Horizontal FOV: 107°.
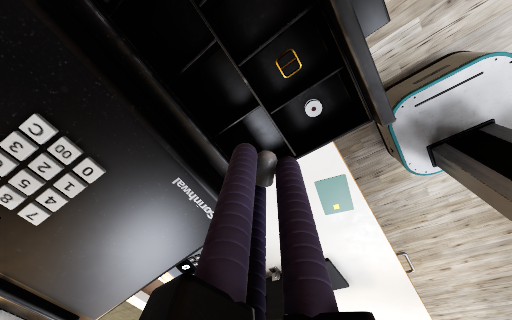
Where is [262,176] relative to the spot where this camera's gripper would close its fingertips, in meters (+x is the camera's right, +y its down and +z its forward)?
(0.000, 0.007, -0.013)

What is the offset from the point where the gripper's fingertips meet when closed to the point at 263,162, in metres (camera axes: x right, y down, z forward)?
(0.000, -0.002, -0.016)

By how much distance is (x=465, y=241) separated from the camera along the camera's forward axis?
1575mm

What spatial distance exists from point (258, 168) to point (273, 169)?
10 mm

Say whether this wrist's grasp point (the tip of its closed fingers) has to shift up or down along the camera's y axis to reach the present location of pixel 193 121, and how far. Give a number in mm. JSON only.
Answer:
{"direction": "up", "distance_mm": 45}

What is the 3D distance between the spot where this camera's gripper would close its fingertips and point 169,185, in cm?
11.0

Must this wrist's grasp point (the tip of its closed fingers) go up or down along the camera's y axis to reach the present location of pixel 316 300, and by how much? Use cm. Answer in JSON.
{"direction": "down", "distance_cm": 3.7}

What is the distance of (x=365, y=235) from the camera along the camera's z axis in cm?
39.2

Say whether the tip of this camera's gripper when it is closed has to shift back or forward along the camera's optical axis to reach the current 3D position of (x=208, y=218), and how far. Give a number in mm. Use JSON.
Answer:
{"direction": "forward", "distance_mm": 74}

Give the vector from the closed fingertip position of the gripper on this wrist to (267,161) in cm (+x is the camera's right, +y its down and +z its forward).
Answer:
(0.3, -0.3, -1.6)

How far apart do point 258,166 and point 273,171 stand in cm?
1.1

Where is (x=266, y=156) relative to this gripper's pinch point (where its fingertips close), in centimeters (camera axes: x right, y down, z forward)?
(0.2, -0.6, -1.6)

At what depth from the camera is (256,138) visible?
28.5cm

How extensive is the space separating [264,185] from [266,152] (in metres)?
0.022

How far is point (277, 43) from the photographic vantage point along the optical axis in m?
0.222

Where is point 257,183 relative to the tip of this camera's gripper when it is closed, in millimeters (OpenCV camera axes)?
(-4, 12, -12)

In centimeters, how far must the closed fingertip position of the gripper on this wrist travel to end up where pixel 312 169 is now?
20.9

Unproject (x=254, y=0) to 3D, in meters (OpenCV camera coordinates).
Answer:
(-0.002, -0.171, 0.204)

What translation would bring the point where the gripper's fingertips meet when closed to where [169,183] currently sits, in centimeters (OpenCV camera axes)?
(-9.3, 2.0, 5.4)

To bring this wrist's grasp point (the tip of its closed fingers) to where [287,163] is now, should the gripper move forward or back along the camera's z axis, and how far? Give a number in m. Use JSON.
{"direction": "back", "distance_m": 0.020}
